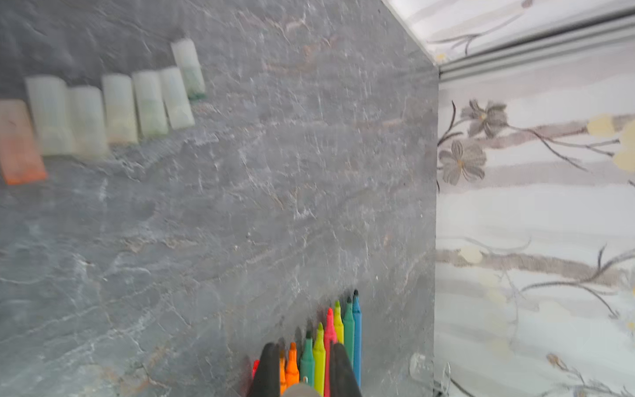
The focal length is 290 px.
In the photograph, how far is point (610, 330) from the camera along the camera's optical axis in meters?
0.566

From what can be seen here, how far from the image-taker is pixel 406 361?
1.756 ft

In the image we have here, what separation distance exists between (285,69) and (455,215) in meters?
0.595

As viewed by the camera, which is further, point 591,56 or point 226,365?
point 591,56

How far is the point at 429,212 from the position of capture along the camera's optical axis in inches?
24.54

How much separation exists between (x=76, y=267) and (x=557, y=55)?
2.732 feet

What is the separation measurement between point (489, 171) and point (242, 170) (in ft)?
2.079

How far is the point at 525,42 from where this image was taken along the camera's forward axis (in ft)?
2.083

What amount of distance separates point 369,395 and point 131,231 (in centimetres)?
39.7

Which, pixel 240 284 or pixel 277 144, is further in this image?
pixel 277 144

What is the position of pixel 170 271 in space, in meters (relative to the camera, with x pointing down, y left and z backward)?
(0.047, 0.102, -0.200)

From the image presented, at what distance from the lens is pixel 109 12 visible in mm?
168

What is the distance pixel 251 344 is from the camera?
259 mm

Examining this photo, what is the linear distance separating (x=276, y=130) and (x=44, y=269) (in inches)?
7.53

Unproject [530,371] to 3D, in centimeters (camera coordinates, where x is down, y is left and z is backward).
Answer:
(33.4, -43.7, -63.8)

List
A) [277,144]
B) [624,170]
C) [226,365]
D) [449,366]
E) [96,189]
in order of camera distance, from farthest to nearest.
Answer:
[449,366] > [624,170] > [277,144] > [226,365] > [96,189]

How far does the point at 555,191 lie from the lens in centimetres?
61.6

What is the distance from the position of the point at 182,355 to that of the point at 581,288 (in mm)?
714

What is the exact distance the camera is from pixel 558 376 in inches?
24.01

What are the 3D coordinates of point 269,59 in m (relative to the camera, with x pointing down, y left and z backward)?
(-0.121, 0.045, -0.268)

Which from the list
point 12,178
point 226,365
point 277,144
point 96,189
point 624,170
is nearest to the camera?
point 12,178

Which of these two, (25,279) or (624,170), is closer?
(25,279)

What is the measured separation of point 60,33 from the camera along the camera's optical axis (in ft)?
0.493
